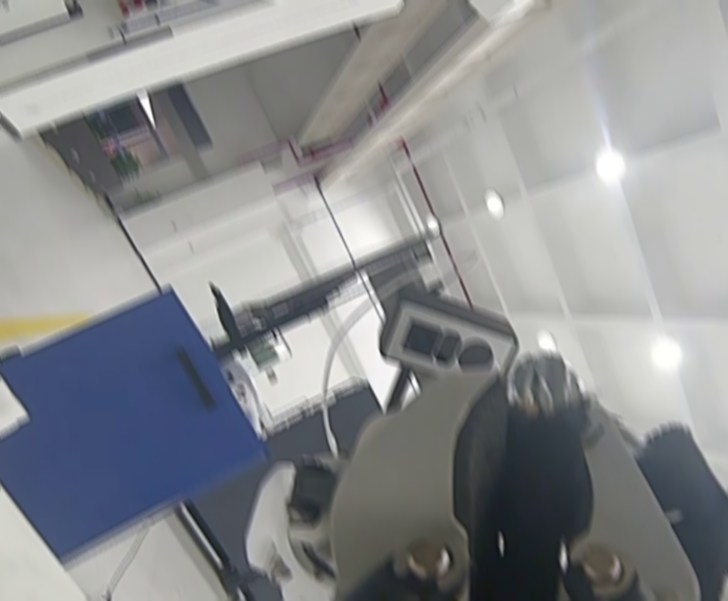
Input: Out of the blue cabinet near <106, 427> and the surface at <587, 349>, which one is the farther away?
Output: surface at <587, 349>
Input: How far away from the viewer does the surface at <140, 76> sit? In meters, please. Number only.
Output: 5.07
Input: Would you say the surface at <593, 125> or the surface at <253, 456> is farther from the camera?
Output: surface at <593, 125>
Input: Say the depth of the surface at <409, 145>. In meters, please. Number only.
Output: 7.66
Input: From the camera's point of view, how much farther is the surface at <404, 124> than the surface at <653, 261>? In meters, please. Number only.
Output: 2.34
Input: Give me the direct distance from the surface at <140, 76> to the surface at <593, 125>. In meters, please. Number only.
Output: 3.42
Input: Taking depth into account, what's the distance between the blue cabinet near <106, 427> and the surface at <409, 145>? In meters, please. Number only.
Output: 6.79
